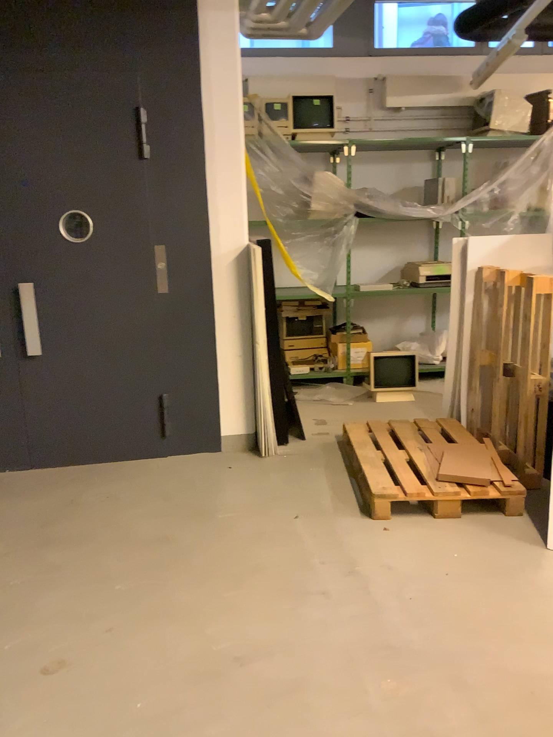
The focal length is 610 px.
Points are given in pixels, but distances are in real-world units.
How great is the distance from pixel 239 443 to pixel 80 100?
2.39 meters

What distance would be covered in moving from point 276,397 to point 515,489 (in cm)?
169

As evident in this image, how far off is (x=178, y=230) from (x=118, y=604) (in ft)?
7.43

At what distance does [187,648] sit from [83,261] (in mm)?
2444

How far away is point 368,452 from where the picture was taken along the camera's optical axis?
12.2 feet

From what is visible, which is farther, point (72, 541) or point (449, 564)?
point (72, 541)

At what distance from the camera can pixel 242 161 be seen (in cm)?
386

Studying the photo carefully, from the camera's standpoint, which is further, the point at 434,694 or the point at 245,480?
the point at 245,480

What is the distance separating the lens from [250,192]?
3.93 m

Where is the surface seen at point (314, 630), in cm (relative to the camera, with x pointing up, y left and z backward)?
(-103, -15, -234)

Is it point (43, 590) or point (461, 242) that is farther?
point (461, 242)

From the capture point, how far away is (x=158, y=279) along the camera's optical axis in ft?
12.9

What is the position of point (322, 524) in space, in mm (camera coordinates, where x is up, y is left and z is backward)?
(-847, -245, -3174)

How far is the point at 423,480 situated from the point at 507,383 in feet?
2.95

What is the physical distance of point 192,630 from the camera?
2.37 m

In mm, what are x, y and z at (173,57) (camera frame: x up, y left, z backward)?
(1798, 608, -3639)

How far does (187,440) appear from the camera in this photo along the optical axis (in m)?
4.18

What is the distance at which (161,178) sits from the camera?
3787 mm

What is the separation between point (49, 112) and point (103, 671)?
9.91 ft

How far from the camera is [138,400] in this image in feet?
13.4

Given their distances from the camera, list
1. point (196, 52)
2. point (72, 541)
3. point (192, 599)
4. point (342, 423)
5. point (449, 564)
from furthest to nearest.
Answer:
point (342, 423) > point (196, 52) > point (72, 541) > point (449, 564) > point (192, 599)

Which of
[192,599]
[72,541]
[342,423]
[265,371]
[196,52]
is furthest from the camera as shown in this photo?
[342,423]

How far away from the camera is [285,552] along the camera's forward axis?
2.91 meters
